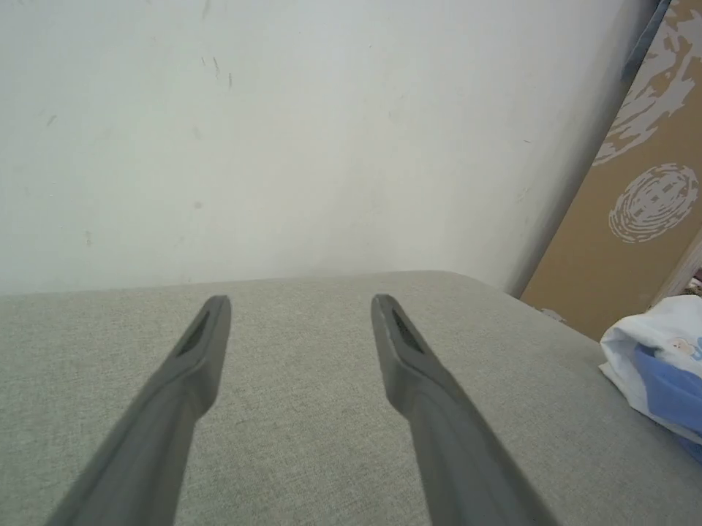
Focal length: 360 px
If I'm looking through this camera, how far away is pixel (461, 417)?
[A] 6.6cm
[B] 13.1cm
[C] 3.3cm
[A] 6.6cm
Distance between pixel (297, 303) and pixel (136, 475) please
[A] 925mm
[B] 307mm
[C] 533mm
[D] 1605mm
[B] 307mm
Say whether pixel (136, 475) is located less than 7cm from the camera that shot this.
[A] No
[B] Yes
[B] Yes
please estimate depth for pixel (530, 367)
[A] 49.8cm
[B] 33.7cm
[B] 33.7cm
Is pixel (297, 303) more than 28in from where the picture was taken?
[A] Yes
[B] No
[B] No
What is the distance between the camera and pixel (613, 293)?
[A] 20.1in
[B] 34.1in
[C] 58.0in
[B] 34.1in
